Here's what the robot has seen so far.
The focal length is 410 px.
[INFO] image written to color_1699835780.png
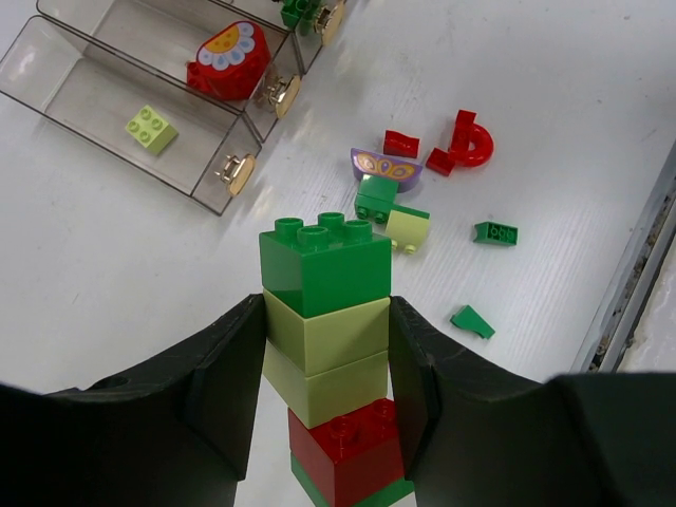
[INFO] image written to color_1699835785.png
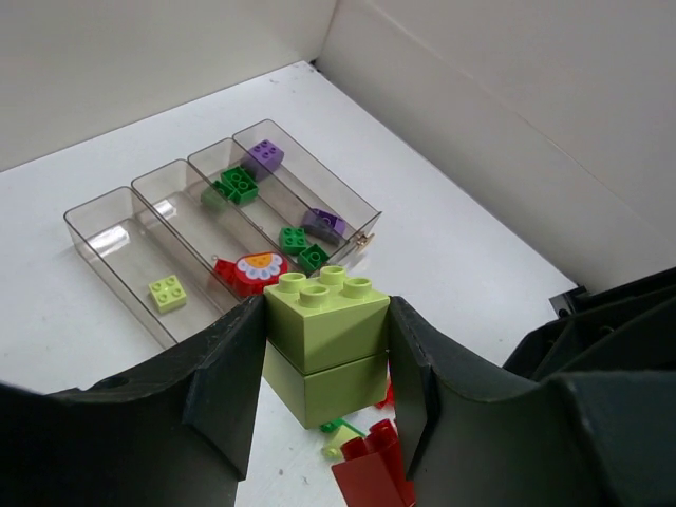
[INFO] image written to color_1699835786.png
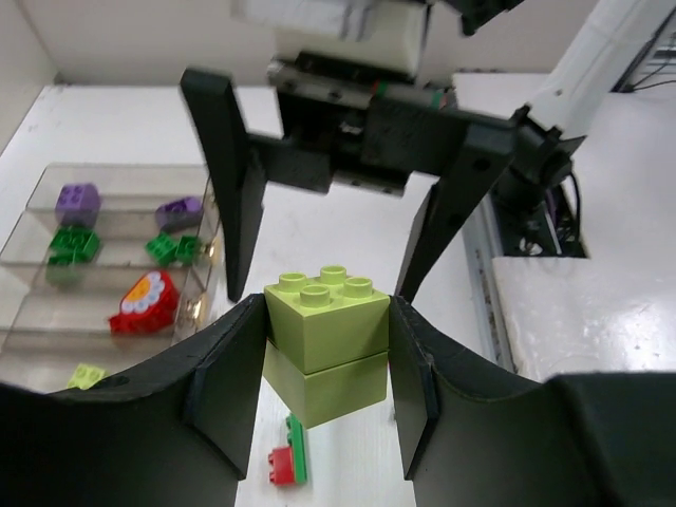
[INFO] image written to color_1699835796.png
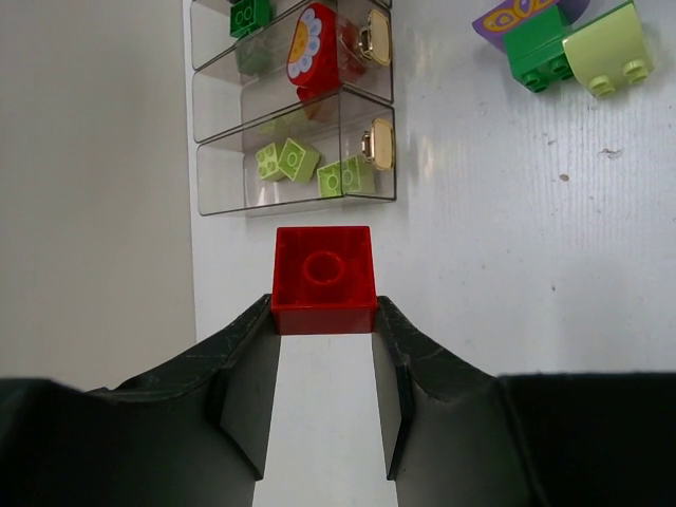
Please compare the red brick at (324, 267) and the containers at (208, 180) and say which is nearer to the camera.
The red brick.
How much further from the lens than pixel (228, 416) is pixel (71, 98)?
40.2cm.
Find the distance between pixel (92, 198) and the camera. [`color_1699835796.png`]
49.8cm.
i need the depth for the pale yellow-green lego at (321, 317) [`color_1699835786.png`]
12.1cm.
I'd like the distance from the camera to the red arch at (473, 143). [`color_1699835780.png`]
37.3cm.
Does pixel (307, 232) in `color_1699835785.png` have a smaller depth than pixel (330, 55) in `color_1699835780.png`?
No.
